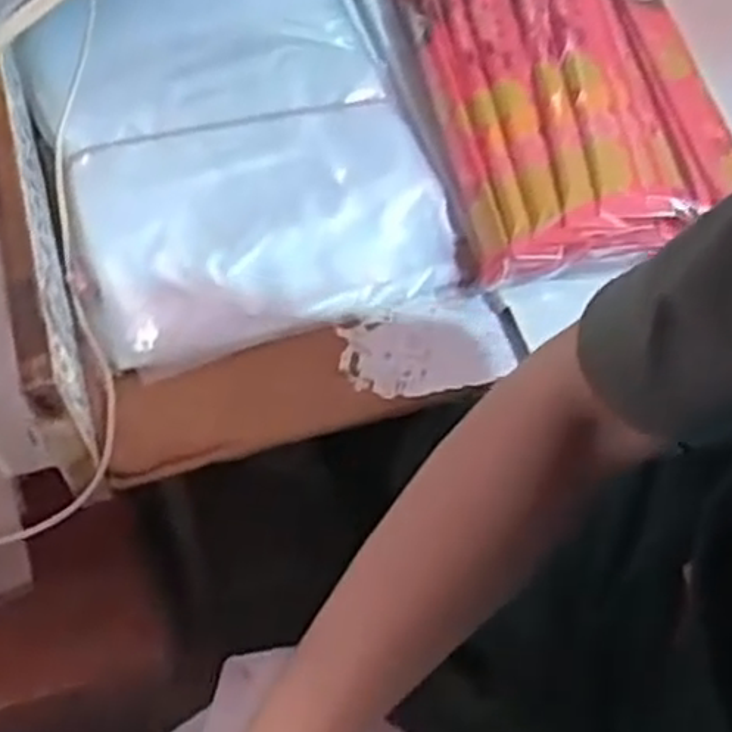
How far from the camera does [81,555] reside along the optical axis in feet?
2.171

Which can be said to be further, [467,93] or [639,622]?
[467,93]

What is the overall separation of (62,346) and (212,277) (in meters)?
0.111

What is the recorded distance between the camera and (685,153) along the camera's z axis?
22.73 inches

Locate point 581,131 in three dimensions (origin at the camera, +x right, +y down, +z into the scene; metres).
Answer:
(0.123, -0.134, 0.562)

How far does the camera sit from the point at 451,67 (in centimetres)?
59.8

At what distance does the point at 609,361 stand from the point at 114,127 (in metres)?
0.356

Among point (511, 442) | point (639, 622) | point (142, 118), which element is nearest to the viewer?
point (511, 442)

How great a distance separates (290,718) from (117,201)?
0.319 metres

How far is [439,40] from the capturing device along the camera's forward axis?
24.14 inches

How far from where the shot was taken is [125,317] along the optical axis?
54.5 cm

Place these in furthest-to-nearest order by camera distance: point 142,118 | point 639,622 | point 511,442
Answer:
point 142,118, point 639,622, point 511,442

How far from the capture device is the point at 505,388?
1.315ft

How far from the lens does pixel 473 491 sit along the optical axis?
387mm

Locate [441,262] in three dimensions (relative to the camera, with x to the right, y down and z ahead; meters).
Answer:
(0.044, -0.060, 0.573)

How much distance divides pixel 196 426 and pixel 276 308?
0.081m

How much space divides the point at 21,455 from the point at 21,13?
0.771ft

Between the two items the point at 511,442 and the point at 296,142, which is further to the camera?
the point at 296,142

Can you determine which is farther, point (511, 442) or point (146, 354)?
point (146, 354)

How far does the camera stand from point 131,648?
651mm

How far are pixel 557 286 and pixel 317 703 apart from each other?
0.289 metres

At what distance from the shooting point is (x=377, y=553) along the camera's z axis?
394mm

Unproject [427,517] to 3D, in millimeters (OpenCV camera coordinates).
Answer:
(24, 60, 390)
